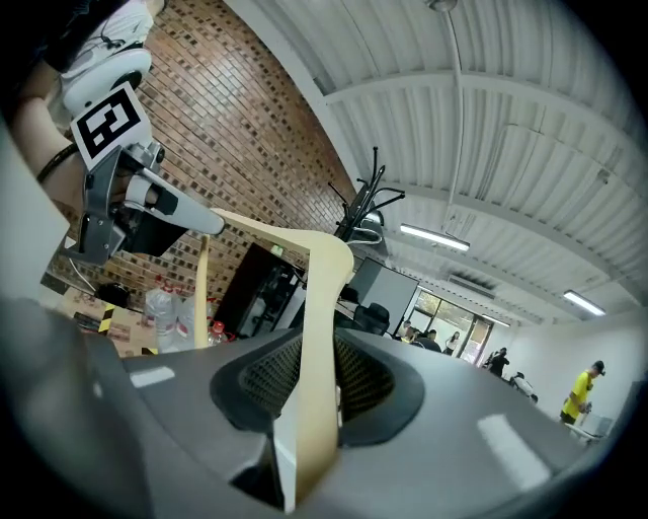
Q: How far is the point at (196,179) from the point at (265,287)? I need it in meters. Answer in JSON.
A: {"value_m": 0.876}
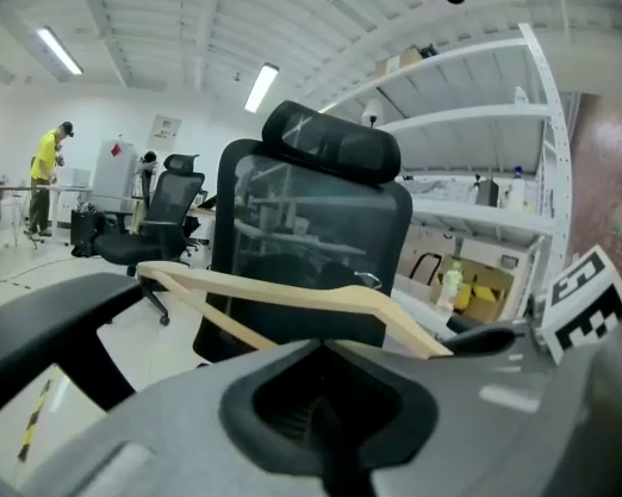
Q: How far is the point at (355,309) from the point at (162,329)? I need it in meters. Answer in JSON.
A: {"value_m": 1.243}
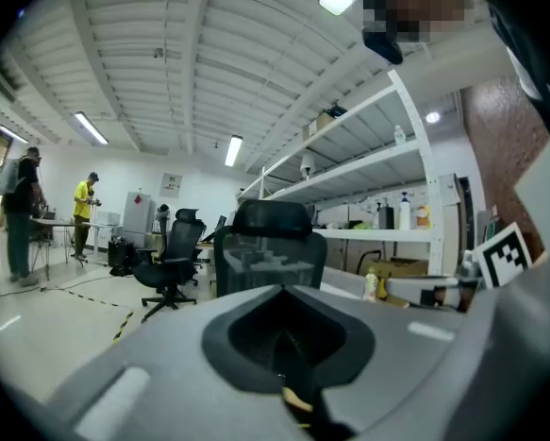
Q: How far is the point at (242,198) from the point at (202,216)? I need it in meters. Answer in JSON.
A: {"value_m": 1.160}
